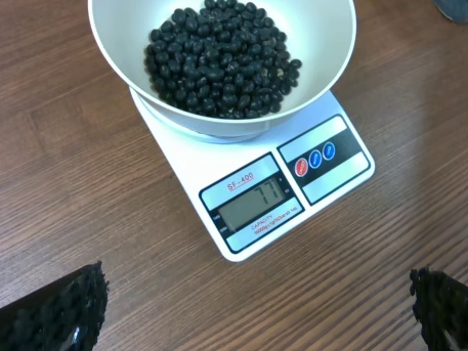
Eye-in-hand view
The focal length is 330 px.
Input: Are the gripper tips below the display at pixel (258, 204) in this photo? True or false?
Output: True
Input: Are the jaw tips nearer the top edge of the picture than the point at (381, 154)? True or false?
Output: False
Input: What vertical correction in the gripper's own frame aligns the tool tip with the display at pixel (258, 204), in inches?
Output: 3 inches down
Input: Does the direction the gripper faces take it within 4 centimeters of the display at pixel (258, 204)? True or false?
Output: False
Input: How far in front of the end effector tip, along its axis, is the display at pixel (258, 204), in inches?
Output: 6 inches
